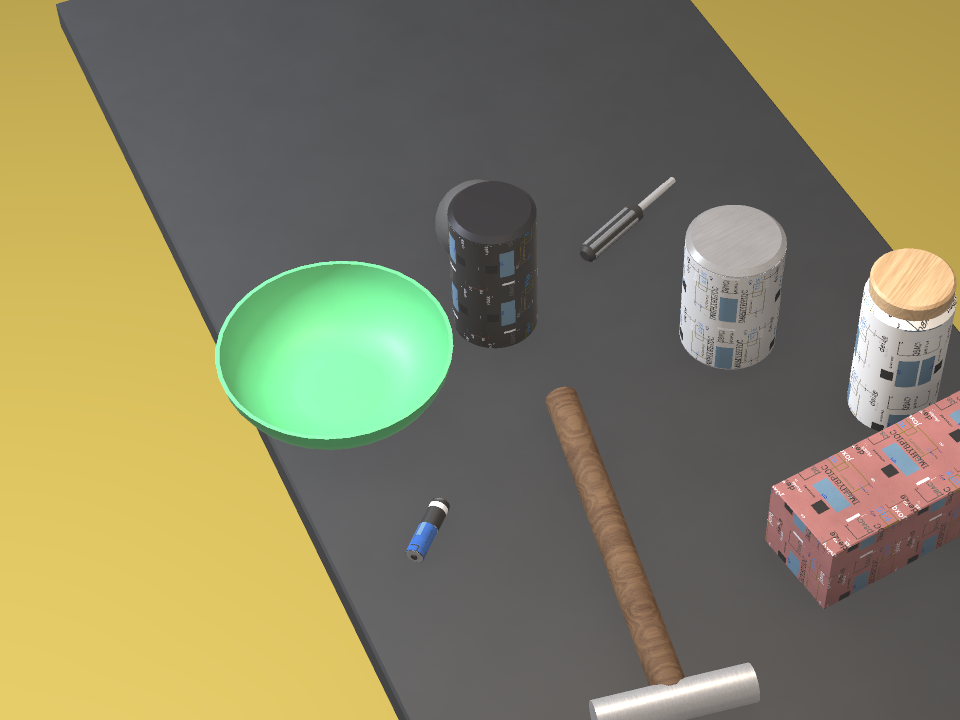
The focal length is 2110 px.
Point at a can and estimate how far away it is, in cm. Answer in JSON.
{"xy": [732, 286], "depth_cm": 152.8}
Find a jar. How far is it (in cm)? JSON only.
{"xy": [901, 337], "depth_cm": 147.1}
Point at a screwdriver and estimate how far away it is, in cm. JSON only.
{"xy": [619, 225], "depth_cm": 168.5}
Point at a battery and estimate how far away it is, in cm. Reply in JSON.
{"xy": [427, 529], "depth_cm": 149.4}
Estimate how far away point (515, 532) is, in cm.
150.7
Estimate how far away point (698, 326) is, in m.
1.576
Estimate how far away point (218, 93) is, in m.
1.827
